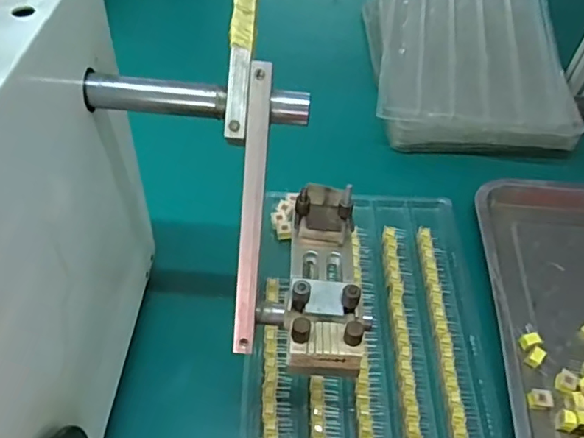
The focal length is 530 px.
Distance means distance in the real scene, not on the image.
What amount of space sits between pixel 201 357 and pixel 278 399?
80 mm

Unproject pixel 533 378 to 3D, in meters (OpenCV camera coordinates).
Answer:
(0.208, 0.137, 0.448)

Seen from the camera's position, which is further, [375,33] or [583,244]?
[375,33]

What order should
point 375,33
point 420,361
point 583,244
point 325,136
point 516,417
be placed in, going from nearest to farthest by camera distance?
1. point 516,417
2. point 420,361
3. point 583,244
4. point 375,33
5. point 325,136

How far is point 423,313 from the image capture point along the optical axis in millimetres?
483

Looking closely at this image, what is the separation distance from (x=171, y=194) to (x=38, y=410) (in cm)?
43.6

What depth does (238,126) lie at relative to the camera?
0.305m

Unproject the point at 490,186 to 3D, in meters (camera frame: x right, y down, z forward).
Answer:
(0.209, -0.034, 0.558)

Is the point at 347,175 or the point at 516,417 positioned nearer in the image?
the point at 516,417

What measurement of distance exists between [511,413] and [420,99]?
0.343 metres

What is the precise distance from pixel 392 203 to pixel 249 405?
0.264 meters

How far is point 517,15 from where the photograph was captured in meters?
0.695

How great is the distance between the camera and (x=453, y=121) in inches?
22.95

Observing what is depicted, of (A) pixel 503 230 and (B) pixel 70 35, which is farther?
(A) pixel 503 230

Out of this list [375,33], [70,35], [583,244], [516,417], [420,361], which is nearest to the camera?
[70,35]

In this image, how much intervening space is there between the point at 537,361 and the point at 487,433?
0.080 metres

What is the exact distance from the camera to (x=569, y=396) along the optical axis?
0.432 metres

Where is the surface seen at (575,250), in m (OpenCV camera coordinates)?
(0.290, 0.032, 0.538)

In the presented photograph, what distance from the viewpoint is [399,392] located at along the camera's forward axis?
1.421 feet

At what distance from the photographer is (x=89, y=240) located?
1.069 ft

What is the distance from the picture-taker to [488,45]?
666mm

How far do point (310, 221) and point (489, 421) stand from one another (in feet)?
0.743

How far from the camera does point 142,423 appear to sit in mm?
435
